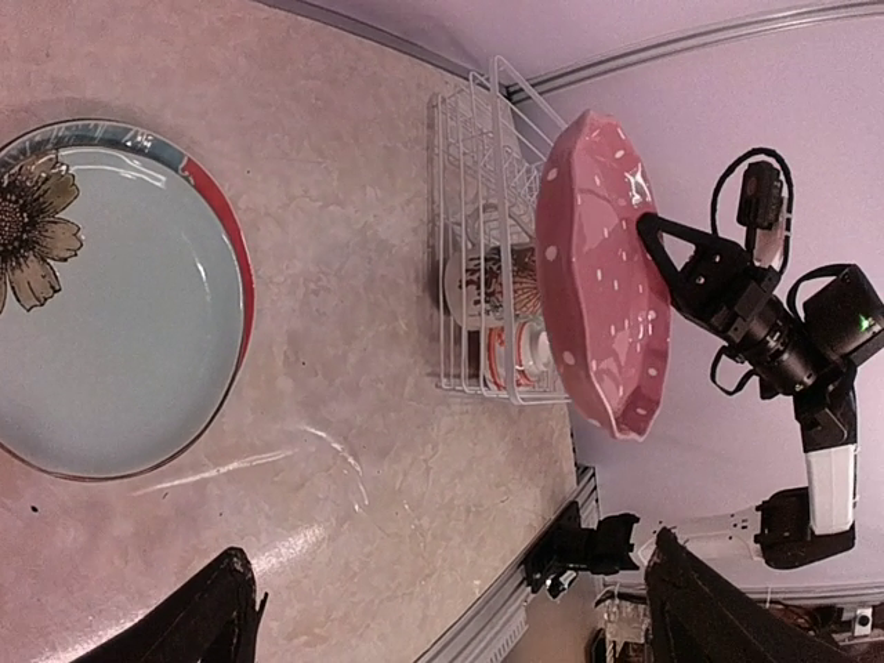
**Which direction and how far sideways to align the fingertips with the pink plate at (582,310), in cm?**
For the pink plate at (582,310): 5.9 centimetres to the right.

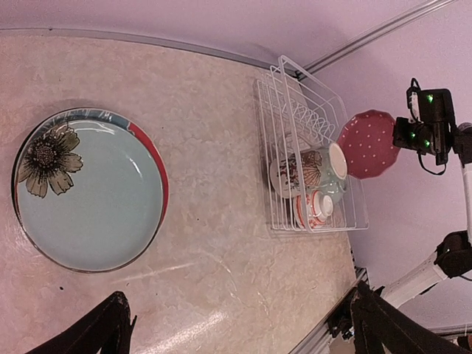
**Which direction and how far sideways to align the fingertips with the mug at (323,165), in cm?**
For the mug at (323,165): 15.9 centimetres to the right.

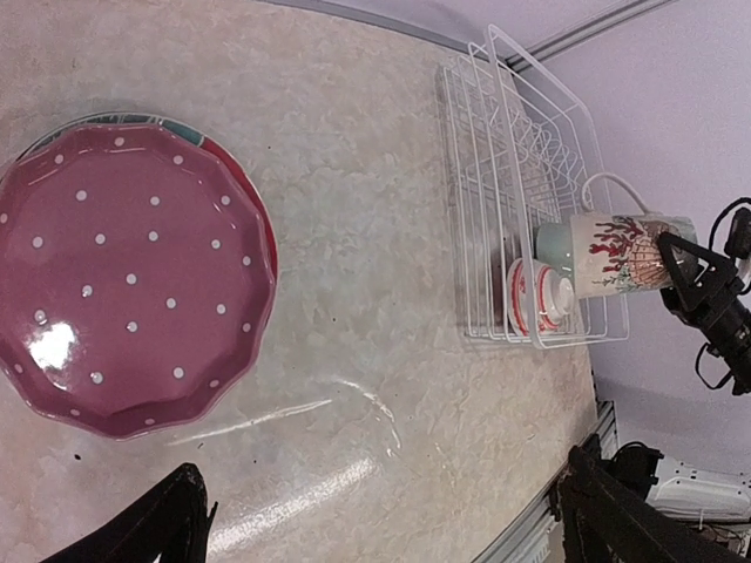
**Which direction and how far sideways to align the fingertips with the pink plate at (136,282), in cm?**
For the pink plate at (136,282): 14.7 centimetres to the left.

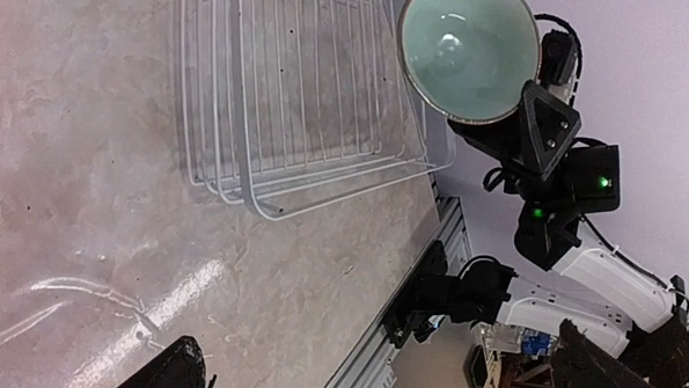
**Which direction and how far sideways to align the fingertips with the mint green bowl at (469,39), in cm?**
For the mint green bowl at (469,39): 7.6 centimetres to the right.

